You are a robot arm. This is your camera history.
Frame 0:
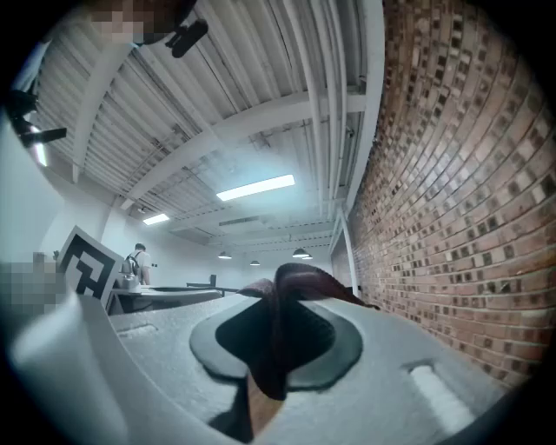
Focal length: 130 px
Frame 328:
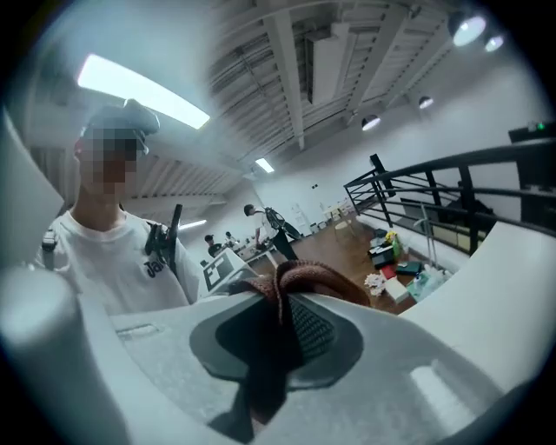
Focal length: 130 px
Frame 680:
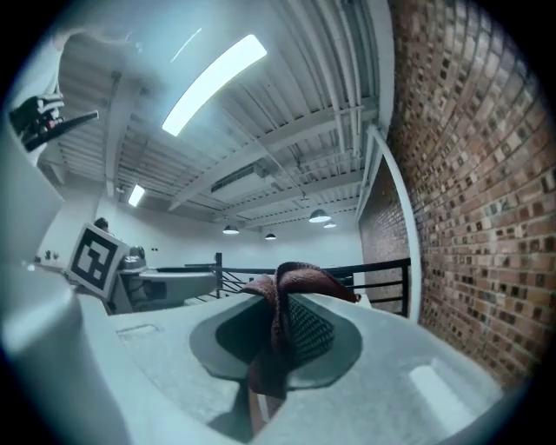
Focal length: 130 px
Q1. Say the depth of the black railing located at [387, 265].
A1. Estimated at 3.7 ft.

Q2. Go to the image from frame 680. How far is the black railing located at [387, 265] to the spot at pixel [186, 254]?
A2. Around 17.4 ft.

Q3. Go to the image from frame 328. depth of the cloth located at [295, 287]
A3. 0.3 ft or so.

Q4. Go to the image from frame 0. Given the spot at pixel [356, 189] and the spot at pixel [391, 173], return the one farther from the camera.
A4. Probably the spot at pixel [356, 189].

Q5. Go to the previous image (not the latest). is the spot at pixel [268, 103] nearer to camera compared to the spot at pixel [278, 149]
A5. yes

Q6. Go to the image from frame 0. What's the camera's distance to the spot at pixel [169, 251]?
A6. 12.7 ft, roughly.

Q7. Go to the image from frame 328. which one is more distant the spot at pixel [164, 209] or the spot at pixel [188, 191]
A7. The spot at pixel [188, 191] is further away.

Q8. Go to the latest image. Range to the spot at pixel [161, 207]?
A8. 11.2 ft or so.

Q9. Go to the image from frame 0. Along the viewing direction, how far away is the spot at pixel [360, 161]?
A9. The spot at pixel [360, 161] sits about 4.9 ft away.

